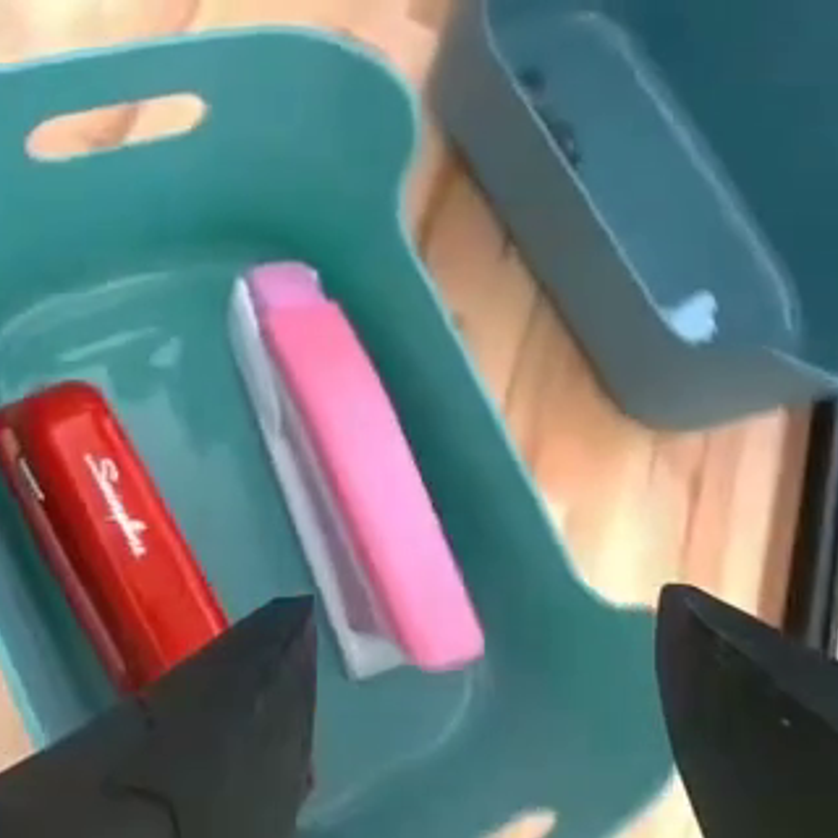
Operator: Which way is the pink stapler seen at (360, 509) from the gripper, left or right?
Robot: left
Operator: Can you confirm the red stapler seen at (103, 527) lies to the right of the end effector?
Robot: Nope
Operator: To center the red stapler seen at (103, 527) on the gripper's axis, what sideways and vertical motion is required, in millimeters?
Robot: left 112 and down 57
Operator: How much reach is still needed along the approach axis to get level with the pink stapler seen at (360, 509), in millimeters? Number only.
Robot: 176
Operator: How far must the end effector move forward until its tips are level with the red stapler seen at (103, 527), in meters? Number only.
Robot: 0.158
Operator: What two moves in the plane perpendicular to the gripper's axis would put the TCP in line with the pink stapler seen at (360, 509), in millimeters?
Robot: left 30 and down 58
